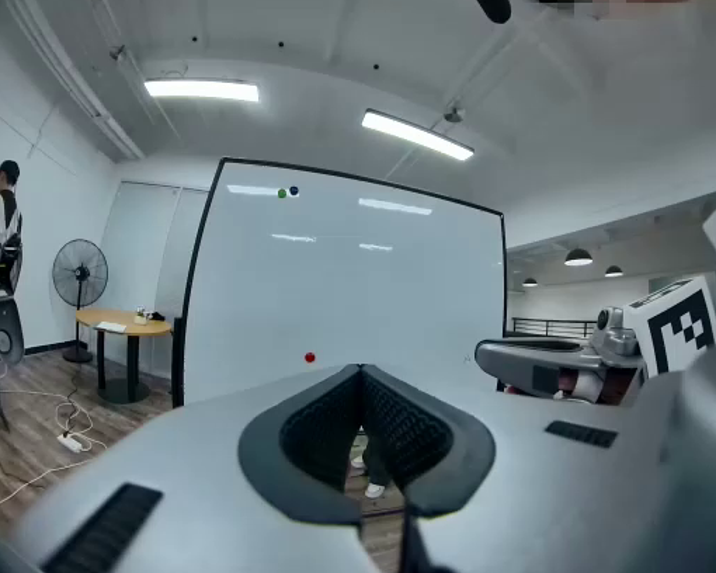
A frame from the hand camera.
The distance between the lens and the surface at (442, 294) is 73.9cm.
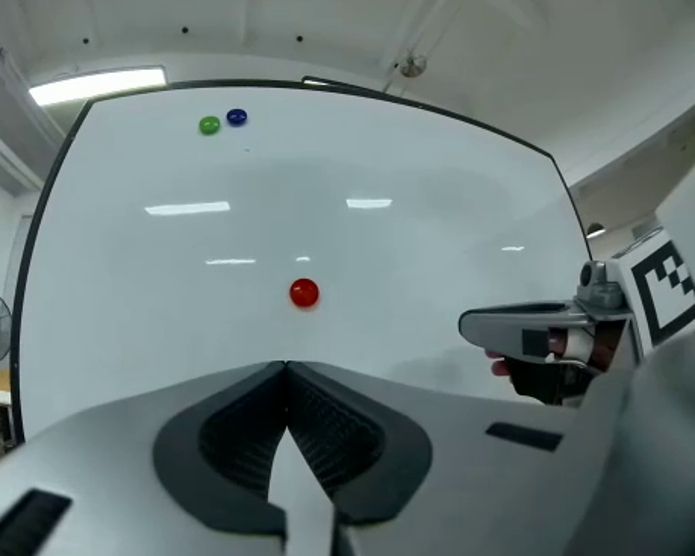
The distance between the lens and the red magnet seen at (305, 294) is 23.1cm.
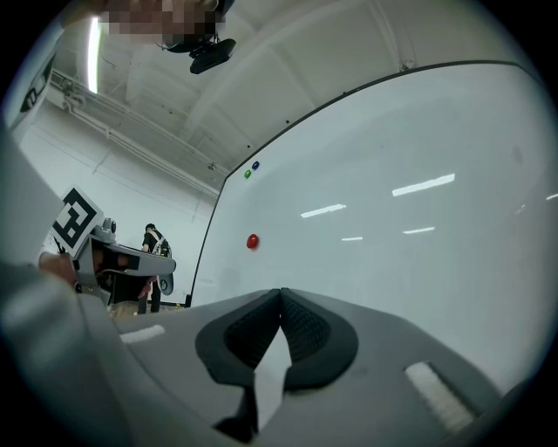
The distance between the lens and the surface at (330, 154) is 20.0cm.
